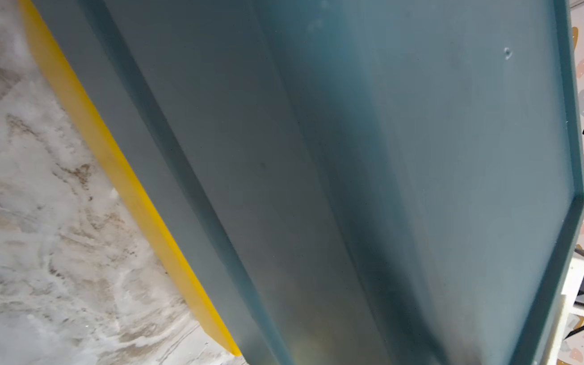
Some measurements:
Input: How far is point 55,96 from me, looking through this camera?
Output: approx. 22.6cm
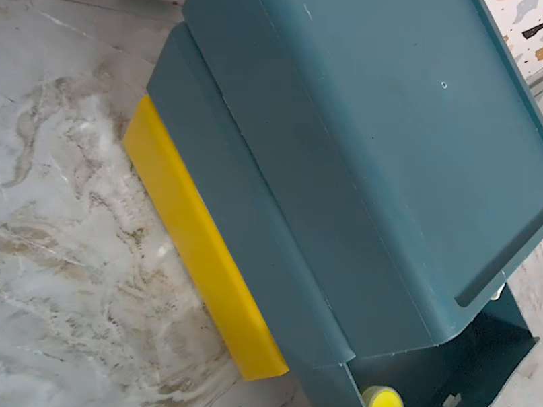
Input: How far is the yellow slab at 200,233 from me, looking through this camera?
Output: approx. 32.6cm
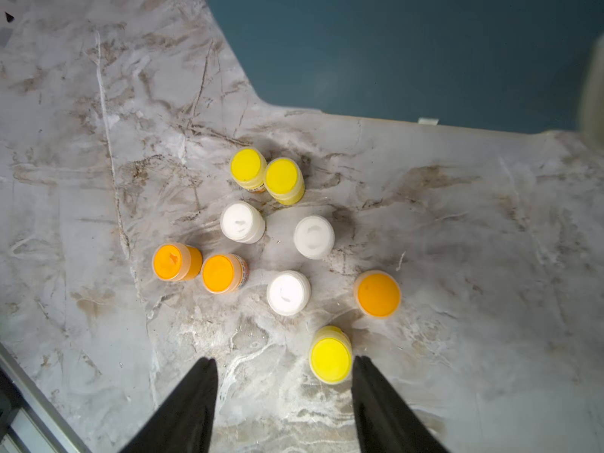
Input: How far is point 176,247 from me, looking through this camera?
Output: approx. 22.5cm
